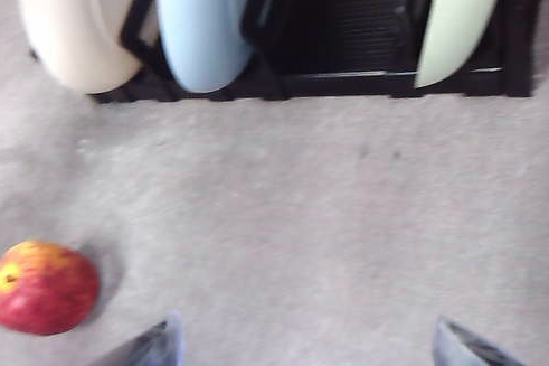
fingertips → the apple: 30.9 cm
